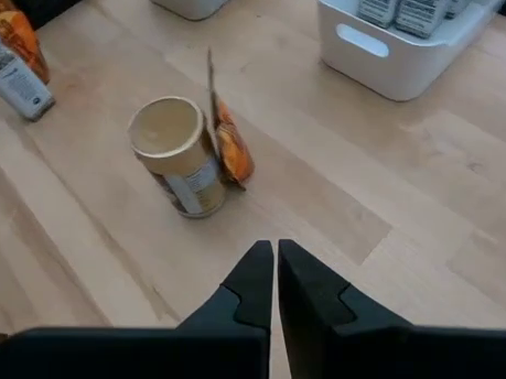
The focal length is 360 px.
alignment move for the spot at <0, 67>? 26.7 cm to the left; 4.7 cm up
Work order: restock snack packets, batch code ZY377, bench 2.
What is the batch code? The batch code is ZY377.
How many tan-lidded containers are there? There is one tan-lidded container.
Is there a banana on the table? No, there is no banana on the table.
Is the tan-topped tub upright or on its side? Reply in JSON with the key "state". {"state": "upright"}
